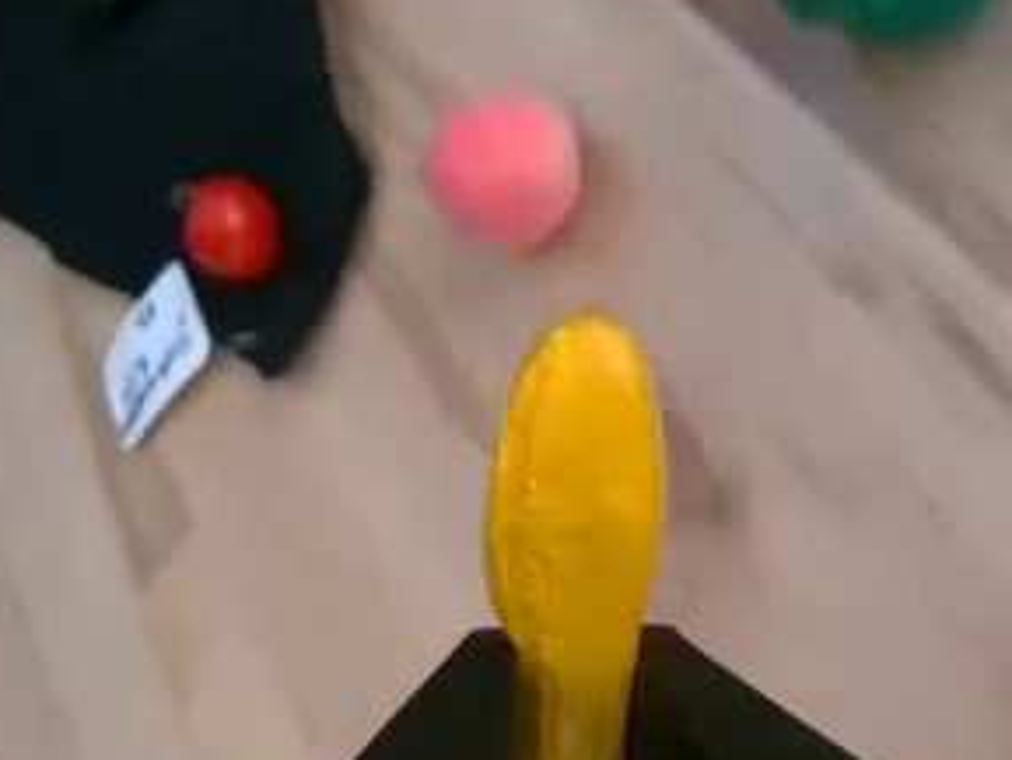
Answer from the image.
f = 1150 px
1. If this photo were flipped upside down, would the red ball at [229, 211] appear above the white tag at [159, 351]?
no
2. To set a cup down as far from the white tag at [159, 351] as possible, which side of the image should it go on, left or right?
right
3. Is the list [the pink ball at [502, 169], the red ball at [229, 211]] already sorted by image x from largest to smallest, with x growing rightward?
yes
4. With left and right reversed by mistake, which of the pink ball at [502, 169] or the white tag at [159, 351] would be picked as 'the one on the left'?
the pink ball
